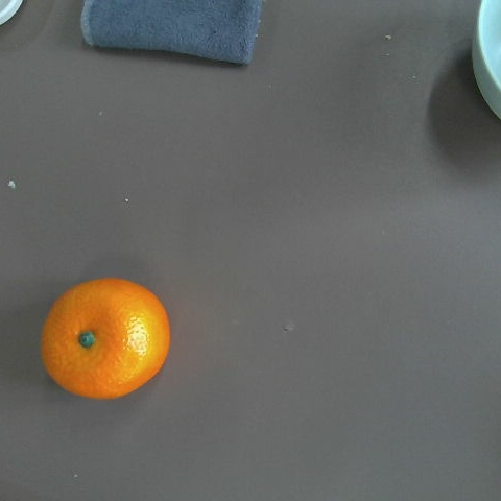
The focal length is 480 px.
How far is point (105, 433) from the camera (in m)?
0.311
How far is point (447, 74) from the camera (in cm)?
34.2
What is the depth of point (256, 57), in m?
0.349
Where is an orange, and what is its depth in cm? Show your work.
Position in the image: (104, 336)
Edges: (105, 278), (105, 398)
Size in the image = 398 - 278 = 120 px
Actual size ~ 6.9 cm
Depth = focal length * actual size / size in the image = 480 * 6.9 / 120 = 27.6 cm
